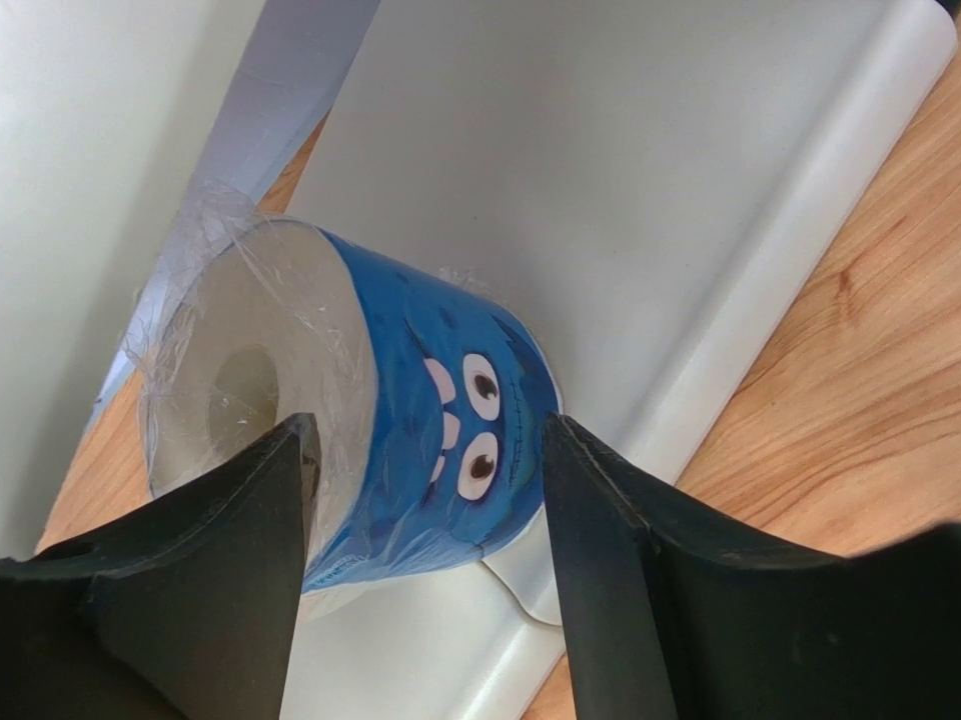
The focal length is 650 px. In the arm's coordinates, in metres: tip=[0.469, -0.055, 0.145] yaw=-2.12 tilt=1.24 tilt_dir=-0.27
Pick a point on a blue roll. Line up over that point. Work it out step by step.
Blue roll: pixel (397, 346)
Spot straight below the gripper: (610, 463)
Offset right in the picture: about -0.015 m
Offset up in the picture: about 0.025 m
Picture right, in the arm's axes = (cos(yaw), sin(yaw)) = (cos(-2.12), sin(-2.12)) = (-0.522, -0.853)
Picture up, in the arm's axes = (-sin(yaw), cos(yaw)) = (0.853, -0.522)
Move = offset right * picture right + offset up * picture up = -0.015 * (-0.522, -0.853) + 0.025 * (0.853, -0.522) = (0.029, 0.000) m
Goal = tip + move = (0.469, -0.055) + (0.029, 0.000) = (0.498, -0.055) m
Length of the move = sqrt(0.029^2 + 0.000^2) = 0.029 m
Lined up before moving (within 0.02 m)? 0.029 >= 0.02, so no
